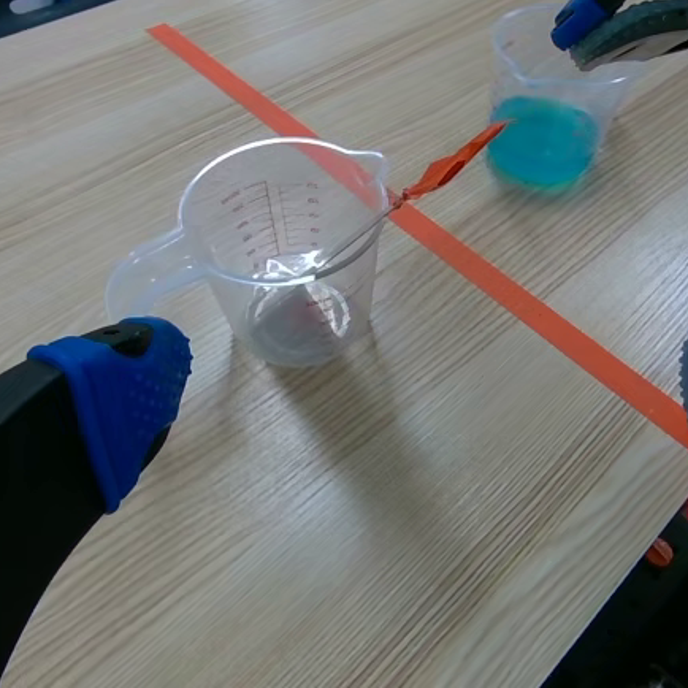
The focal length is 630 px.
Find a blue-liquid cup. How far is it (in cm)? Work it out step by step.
Pixel: (560, 108)
Edges: (496, 76), (606, 132)
Span in the image = √((606 − 496)² + (132 − 76)²) = 123 px
True span ≈ 8.1 cm
Depth = focal length × true span ÷ span in the image = 630 × 8.1 ÷ 123 = 41.5 cm
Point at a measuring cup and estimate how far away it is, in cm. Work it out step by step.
Pixel: (275, 203)
Edges: (233, 328), (274, 139)
Span in the image = √((274 − 233)² + (328 − 139)²) = 193 px
True span ≈ 9.4 cm
Depth = focal length × true span ÷ span in the image = 630 × 9.4 ÷ 193 = 30.7 cm
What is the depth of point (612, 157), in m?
0.448
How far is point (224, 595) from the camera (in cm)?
26.1
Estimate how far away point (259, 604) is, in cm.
26.0
